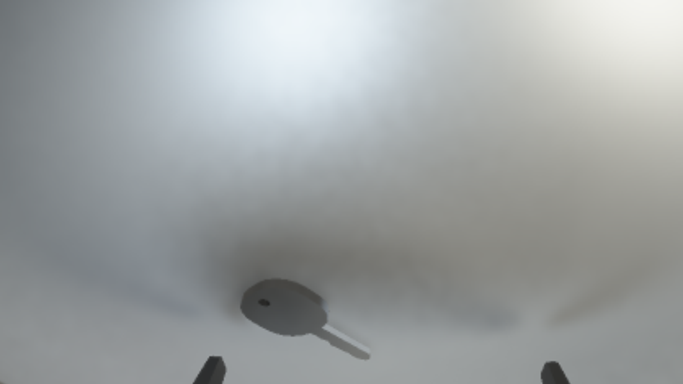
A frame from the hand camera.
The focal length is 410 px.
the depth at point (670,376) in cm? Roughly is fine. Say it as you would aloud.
nineteen centimetres
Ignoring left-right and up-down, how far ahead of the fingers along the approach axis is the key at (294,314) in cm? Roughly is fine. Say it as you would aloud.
one centimetre
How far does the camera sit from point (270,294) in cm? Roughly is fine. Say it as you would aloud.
twelve centimetres
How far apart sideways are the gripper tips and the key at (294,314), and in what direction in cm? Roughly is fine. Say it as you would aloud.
left: three centimetres
